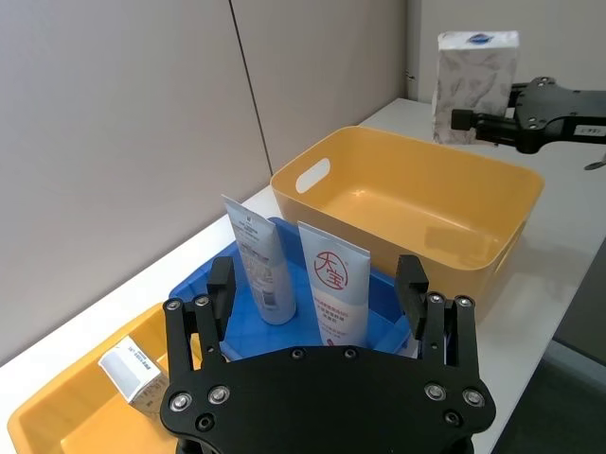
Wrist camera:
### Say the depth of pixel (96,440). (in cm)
about 37.8 cm

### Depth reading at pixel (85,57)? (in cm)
about 38.4 cm

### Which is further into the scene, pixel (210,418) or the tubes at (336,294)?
the tubes at (336,294)

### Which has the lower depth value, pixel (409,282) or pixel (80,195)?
pixel (409,282)

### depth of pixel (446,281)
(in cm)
about 37.6 cm

